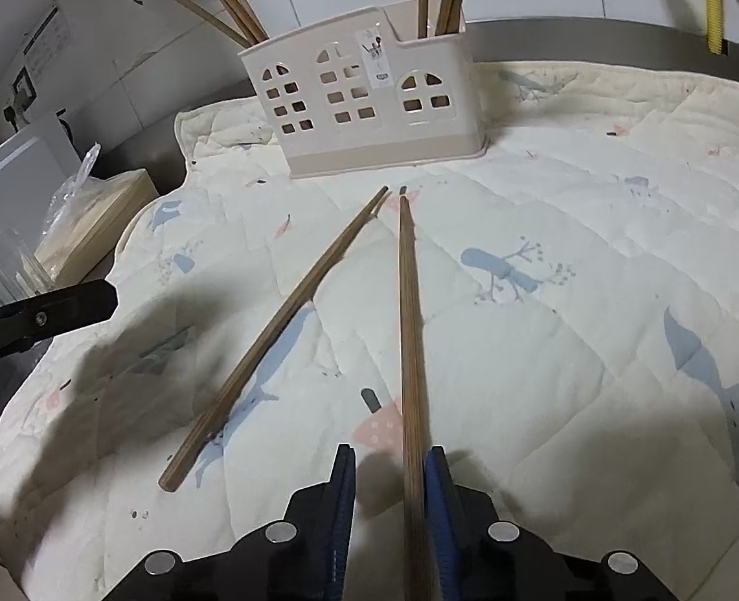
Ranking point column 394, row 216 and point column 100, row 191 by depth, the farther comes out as point column 100, row 191.
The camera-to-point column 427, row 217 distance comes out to 9.7 inches.
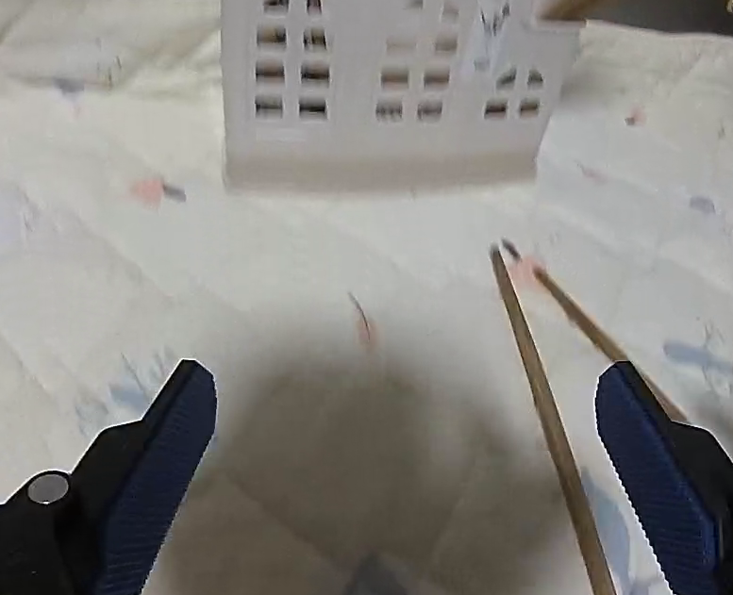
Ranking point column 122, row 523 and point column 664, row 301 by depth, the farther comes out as point column 664, row 301.
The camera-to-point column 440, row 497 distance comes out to 8.2 inches.
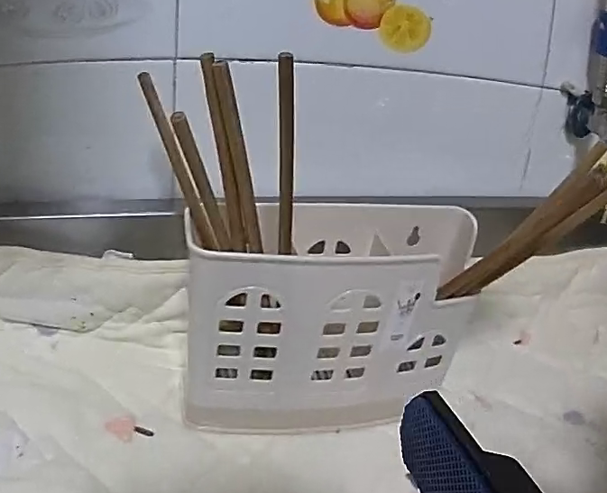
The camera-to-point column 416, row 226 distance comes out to 15.1 inches.
